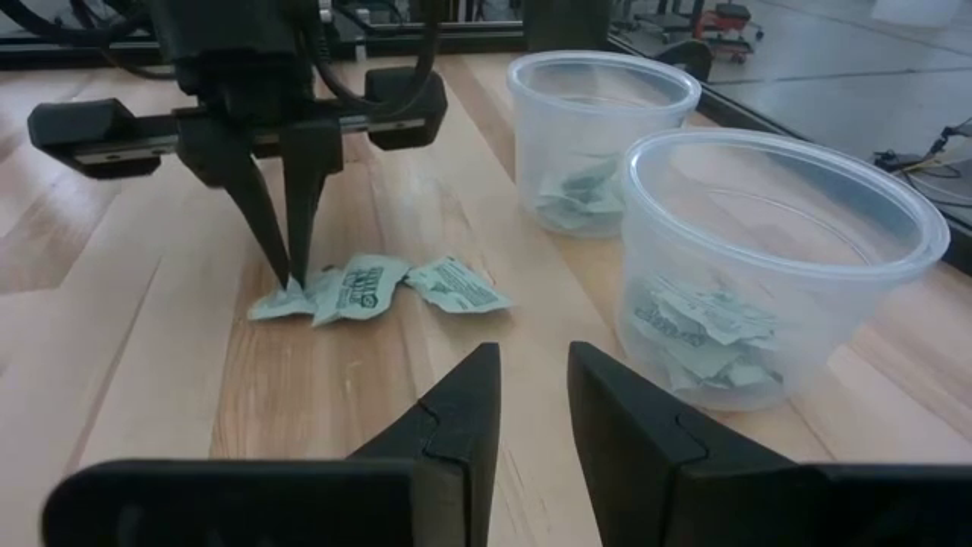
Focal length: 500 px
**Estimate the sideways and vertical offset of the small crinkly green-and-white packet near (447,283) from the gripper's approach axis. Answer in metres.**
Left 0.032 m, down 0.041 m

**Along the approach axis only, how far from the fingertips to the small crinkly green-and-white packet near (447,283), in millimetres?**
About 152 mm

